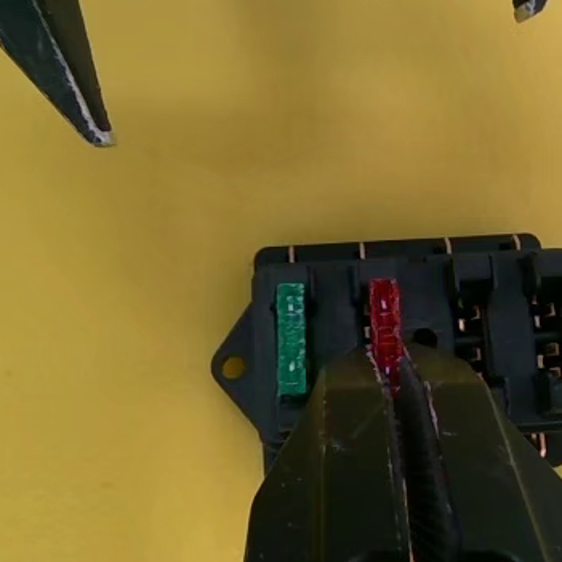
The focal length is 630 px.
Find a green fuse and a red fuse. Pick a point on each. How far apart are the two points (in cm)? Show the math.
Green fuse: pixel (290, 301), depth ≈ 11.8 cm
Red fuse: pixel (386, 321), depth ≈ 10.2 cm
Gap across the image ≈ 1.7 cm
Depth gap = 11.8 - 10.2 = 1.6 cm
Distance = √(gap across the image² + depth gap²) = √(1.7² + 1.6²) = 2.3 cm
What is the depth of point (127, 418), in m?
0.134
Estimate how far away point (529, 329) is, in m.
0.124
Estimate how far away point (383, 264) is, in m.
0.125
